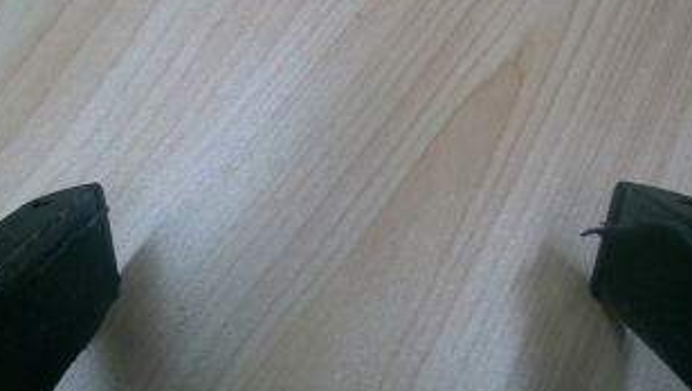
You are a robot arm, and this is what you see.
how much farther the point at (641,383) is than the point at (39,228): 3.1 centimetres
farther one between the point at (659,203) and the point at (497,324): the point at (497,324)
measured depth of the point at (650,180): 11.3 centimetres
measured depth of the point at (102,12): 12.2 centimetres
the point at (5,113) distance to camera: 10.8 centimetres
